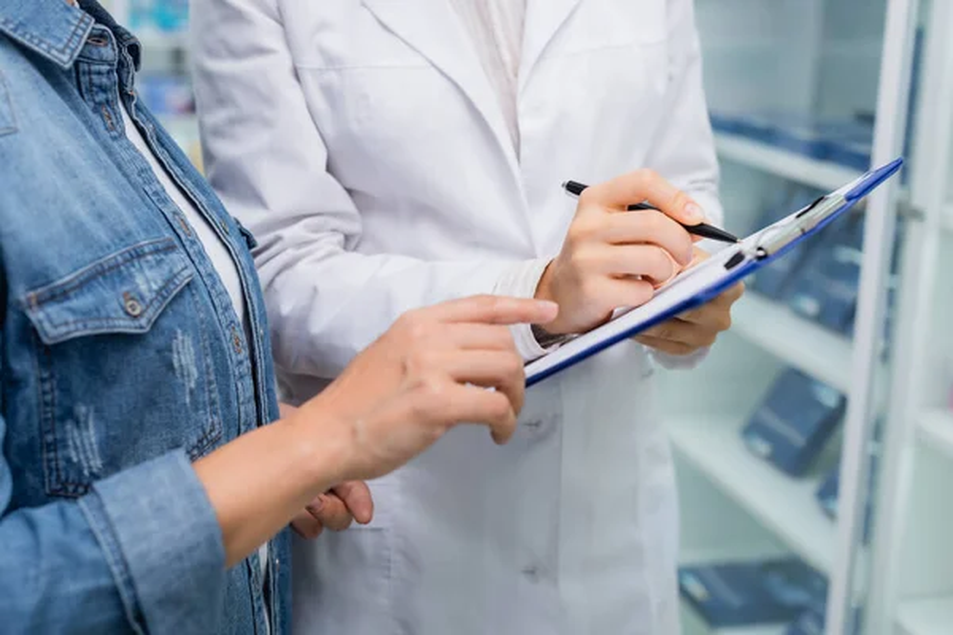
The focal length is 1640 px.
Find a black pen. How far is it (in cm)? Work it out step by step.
Pixel: (688, 229)
Edges: (563, 184), (739, 242)
Apparent size = √((739 - 563)² + (242 - 184)²) = 185 px
True size ≈ 12.7 cm
Distance = focal length · true size / apparent size = 1640 · 12.7 / 185 = 112.6 cm
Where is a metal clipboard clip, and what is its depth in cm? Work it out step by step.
Pixel: (798, 226)
Edges: (753, 254), (842, 196)
Apparent size = √((842 - 753)² + (254 - 196)²) = 106 px
True size ≈ 6.5 cm
Distance = focal length · true size / apparent size = 1640 · 6.5 / 106 = 100.6 cm
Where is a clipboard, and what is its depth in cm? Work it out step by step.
Pixel: (713, 273)
Edges: (526, 381), (901, 165)
Apparent size = √((901 - 526)² + (381 - 165)²) = 433 px
True size ≈ 26.7 cm
Distance = focal length · true size / apparent size = 1640 · 26.7 / 433 = 101.1 cm
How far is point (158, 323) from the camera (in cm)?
99.0
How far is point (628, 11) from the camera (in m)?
1.33
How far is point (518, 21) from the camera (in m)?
1.33
